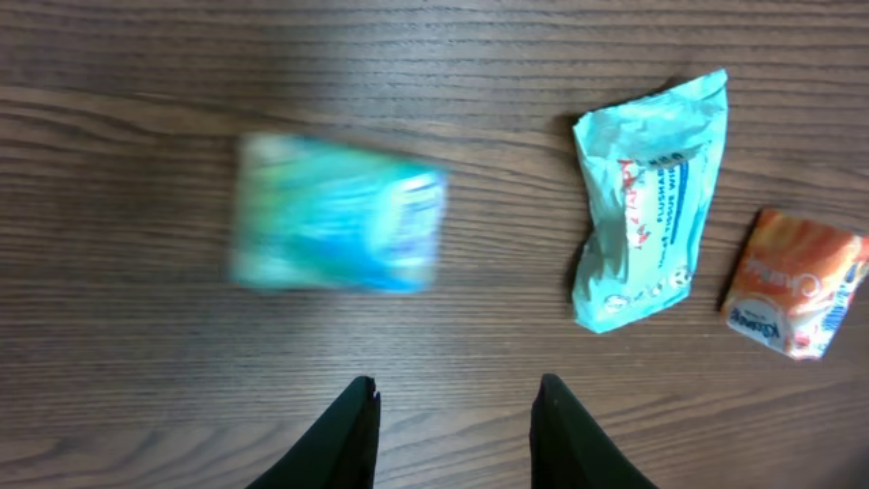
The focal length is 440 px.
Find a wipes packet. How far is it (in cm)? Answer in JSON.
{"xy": [649, 140], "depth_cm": 20.6}
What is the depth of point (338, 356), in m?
0.23
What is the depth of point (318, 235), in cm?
20.8
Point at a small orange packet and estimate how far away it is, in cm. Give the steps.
Location: (804, 264)
Opposite edges: (768, 345), (822, 223)
Apparent span = √((822 - 768)² + (345 - 223)²) = 133 px
Actual span ≈ 7.3 cm
Depth = focal length · actual span / apparent span = 440 · 7.3 / 133 = 24.2 cm
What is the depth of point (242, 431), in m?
0.23
